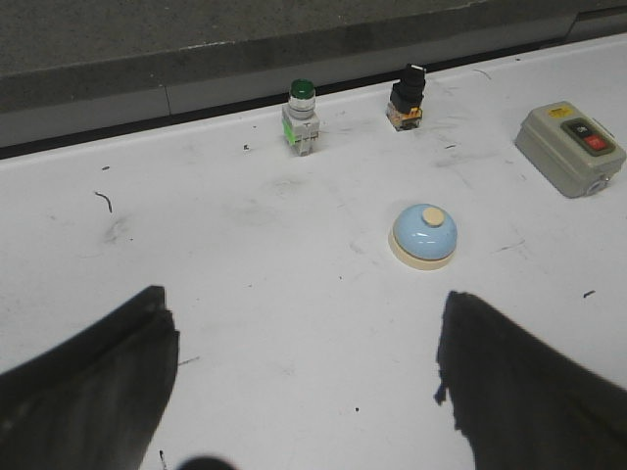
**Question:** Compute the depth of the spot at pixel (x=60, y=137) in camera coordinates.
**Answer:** Estimated at 0.512 metres.

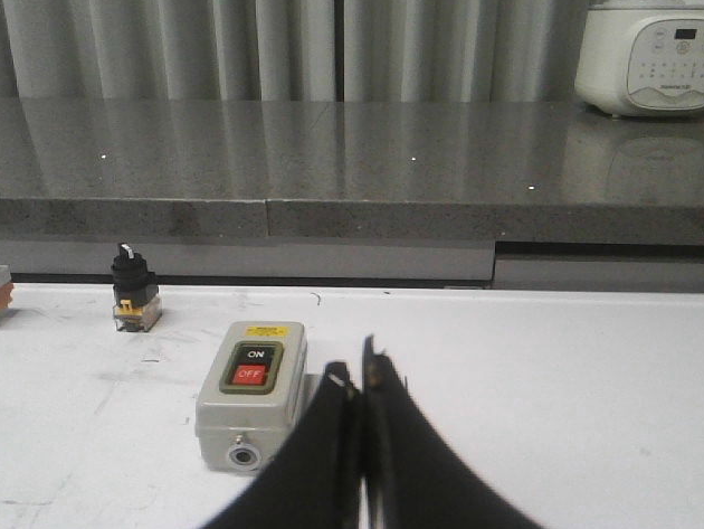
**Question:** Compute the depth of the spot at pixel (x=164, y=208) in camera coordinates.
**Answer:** Estimated at 0.523 metres.

